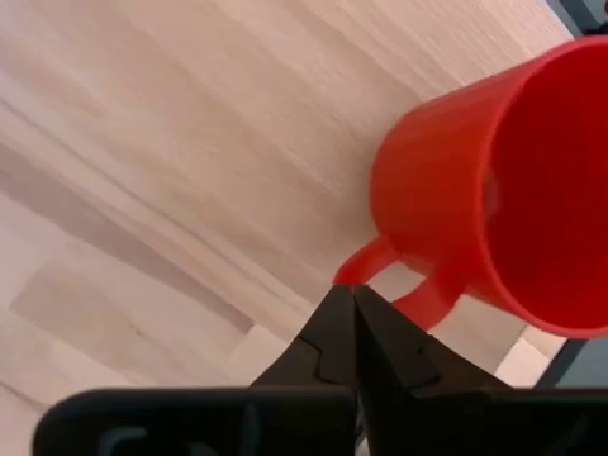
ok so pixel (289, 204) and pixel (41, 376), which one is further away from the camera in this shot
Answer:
pixel (41, 376)
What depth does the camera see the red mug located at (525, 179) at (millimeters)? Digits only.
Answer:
174
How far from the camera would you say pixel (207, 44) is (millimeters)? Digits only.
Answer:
171
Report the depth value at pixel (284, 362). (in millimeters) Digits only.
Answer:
65
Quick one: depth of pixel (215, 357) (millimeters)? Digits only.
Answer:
332
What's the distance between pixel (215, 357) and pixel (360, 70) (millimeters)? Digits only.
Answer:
248
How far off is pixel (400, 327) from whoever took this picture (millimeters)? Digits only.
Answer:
78
